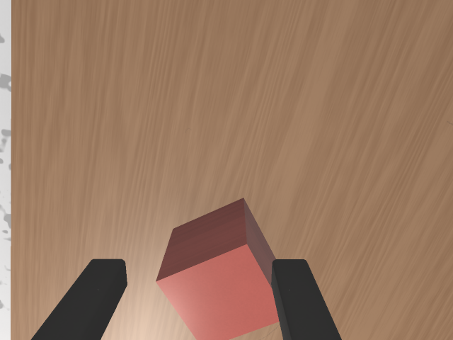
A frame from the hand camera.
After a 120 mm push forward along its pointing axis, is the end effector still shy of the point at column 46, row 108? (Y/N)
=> N.
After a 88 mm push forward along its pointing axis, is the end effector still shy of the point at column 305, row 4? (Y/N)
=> N.
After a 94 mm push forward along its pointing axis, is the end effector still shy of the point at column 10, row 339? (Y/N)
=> N.
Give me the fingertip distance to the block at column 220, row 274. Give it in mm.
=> Around 15 mm.
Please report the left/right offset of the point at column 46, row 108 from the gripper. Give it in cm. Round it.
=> Left by 7 cm.
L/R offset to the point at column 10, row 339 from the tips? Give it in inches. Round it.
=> Left by 5 in.
